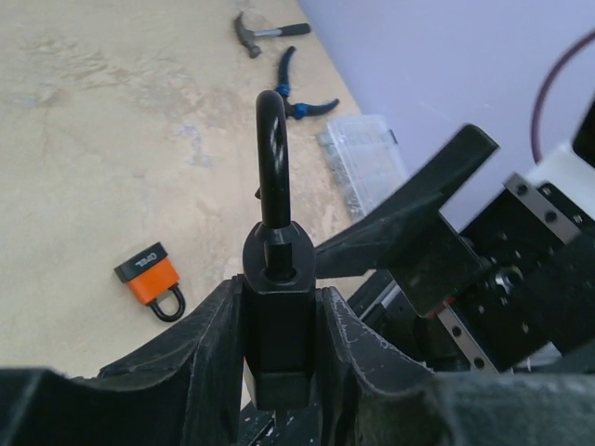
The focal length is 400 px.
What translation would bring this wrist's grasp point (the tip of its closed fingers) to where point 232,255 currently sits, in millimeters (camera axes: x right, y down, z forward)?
(-67, 11, 302)

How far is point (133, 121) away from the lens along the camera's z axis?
0.426 m

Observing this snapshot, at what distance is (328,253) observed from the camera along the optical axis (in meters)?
0.197

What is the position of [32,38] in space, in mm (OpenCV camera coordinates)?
(-256, -178, 387)

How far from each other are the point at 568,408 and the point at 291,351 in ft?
0.331

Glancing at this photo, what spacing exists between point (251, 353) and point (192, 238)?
0.314 m

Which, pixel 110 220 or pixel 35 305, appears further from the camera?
pixel 110 220

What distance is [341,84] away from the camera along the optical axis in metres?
0.697

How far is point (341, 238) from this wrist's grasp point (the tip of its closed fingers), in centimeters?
6.0

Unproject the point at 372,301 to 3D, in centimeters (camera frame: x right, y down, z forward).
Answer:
(10.5, 11.0, 55.9)

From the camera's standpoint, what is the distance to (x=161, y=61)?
473 mm

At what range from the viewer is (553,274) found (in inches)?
7.27

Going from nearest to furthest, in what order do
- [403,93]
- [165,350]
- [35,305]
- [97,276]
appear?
1. [165,350]
2. [35,305]
3. [97,276]
4. [403,93]

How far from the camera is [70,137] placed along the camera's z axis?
380mm

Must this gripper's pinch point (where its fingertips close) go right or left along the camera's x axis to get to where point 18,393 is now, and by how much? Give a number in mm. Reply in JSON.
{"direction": "left", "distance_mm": 17}

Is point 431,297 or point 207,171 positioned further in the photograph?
point 207,171

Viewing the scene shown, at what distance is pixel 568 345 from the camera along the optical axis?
176mm

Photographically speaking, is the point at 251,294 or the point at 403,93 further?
the point at 403,93

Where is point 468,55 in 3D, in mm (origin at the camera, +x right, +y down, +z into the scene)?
(262, -257, 606)

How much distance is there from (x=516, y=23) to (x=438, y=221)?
1.587ft

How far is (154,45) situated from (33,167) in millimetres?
214

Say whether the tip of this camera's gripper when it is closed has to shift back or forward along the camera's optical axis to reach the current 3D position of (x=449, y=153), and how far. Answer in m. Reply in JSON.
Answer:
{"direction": "forward", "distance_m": 0.064}

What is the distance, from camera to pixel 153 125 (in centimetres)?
44.0

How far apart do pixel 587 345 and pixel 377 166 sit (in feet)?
1.535

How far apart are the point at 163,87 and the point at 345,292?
34.3 cm

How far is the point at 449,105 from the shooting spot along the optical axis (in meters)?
0.653

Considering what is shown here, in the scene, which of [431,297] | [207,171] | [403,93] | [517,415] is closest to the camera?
[517,415]
